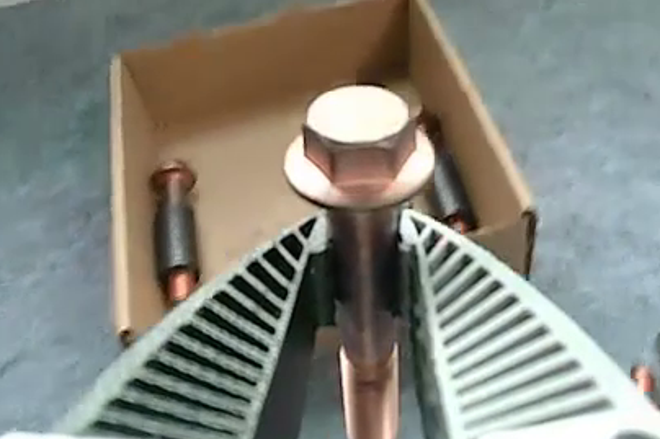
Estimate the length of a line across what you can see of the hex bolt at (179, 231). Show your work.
True size ~ 1.7 cm
Opposite edges: (154, 233), (195, 231)
Apparent size = sqrt((195 - 154)**2 + (233 - 231)**2) = 41 px
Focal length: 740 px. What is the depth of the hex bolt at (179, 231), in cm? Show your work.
Distance from the camera = focal length * true size / apparent size = 740 * 1.7 / 41 = 30.7 cm
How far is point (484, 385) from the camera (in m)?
0.088
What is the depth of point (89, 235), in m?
0.341
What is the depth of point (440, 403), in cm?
8.7
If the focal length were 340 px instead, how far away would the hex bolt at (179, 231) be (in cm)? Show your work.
Distance from the camera = focal length * true size / apparent size = 340 * 1.7 / 41 = 14.1 cm
